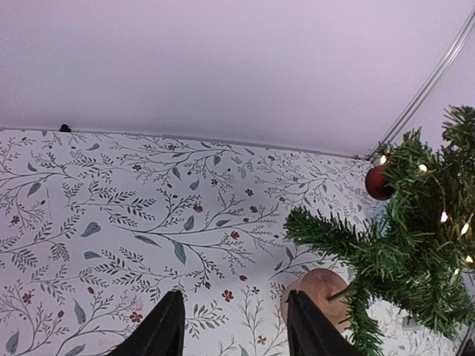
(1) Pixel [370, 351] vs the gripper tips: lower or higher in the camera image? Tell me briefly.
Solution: Pixel [370, 351] is lower in the camera image.
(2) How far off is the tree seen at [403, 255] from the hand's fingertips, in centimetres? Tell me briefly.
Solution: That's about 15.2 cm.
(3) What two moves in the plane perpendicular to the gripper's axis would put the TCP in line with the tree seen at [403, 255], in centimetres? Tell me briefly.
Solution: Move 13.3 cm right and 4.2 cm down.
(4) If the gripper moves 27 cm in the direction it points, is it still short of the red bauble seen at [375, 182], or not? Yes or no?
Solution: No
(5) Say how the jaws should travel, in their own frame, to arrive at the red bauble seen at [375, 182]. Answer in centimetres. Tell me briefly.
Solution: It's 17.9 cm right, 4.7 cm down and 19.8 cm forward.
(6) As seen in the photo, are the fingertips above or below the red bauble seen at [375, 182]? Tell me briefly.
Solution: The fingertips appear below the red bauble seen at [375, 182] in the photo.
